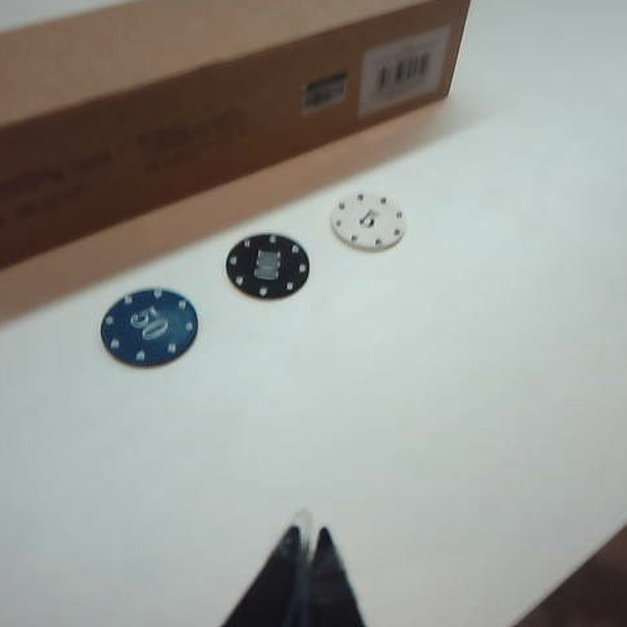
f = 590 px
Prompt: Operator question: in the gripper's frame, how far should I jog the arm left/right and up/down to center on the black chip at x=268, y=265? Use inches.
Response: 1.5 inches left and 1.5 inches down

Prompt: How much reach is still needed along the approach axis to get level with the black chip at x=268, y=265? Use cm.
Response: 19.3 centimeters

